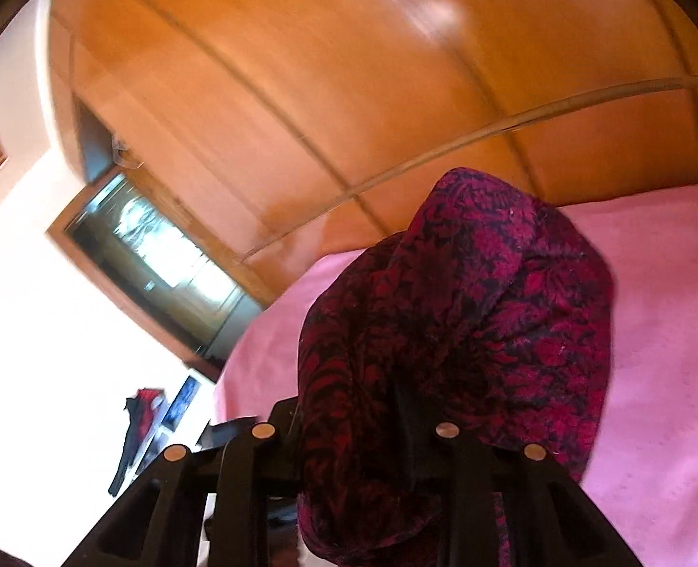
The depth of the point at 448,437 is 7.4 cm.
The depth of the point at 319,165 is 65.8 cm.
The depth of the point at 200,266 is 285.5 cm.
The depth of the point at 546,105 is 33.6 cm.
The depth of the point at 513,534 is 5.0 cm.
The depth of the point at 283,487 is 6.8 cm.
